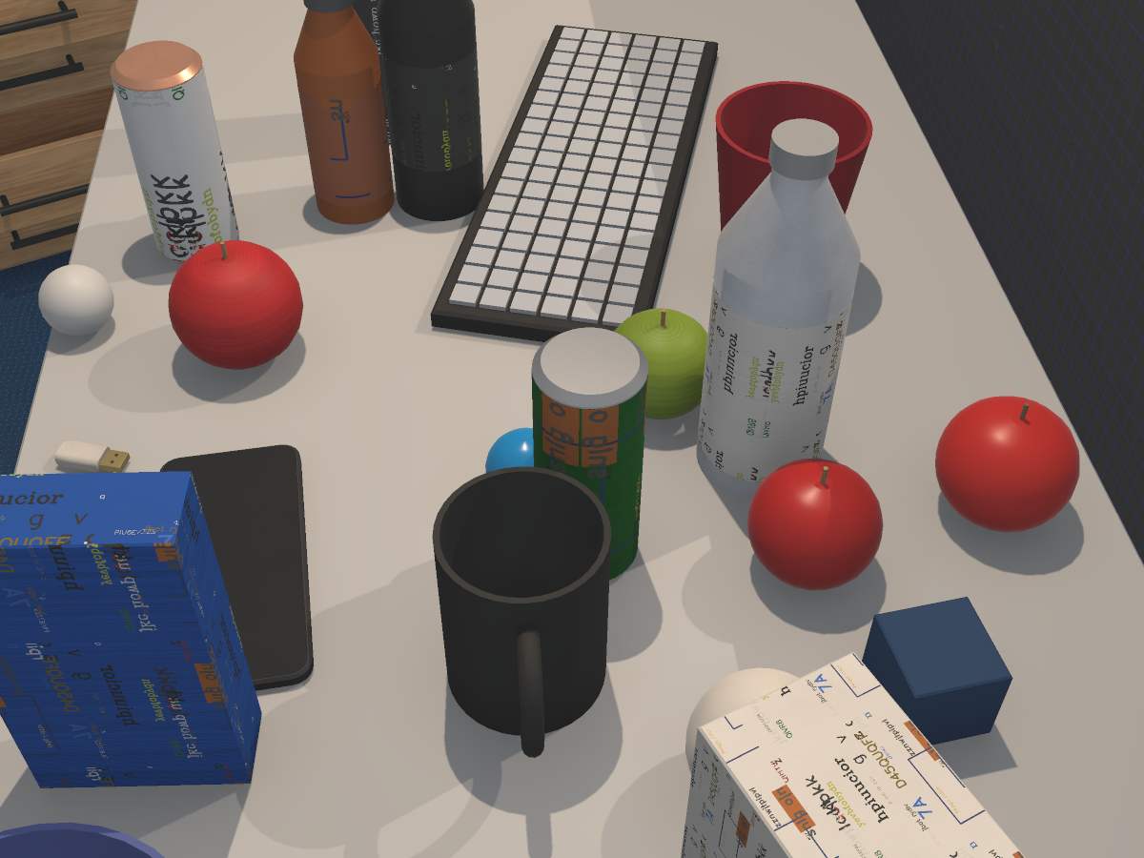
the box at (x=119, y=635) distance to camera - 52.1cm
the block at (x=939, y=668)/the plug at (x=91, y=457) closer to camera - the block
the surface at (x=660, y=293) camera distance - 84.8cm
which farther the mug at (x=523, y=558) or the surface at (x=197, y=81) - the surface at (x=197, y=81)
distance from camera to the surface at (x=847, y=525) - 64.2cm
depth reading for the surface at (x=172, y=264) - 86.6cm
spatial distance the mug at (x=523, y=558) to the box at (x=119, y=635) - 19.8cm
